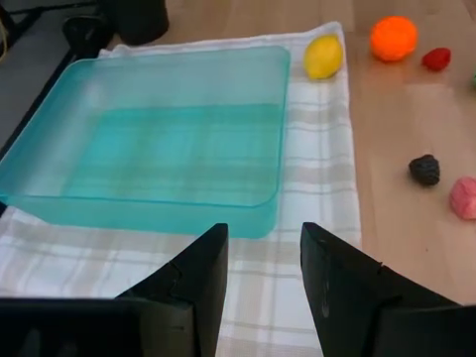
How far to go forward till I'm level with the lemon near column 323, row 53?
28.4 cm

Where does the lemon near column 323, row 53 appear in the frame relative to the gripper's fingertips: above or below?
Above

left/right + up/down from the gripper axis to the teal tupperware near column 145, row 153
Left 11.3 cm; down 3.6 cm

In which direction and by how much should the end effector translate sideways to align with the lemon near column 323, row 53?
Right 8.5 cm

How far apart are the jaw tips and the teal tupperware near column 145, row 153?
27.6 cm

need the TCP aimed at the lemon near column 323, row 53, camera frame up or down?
Up

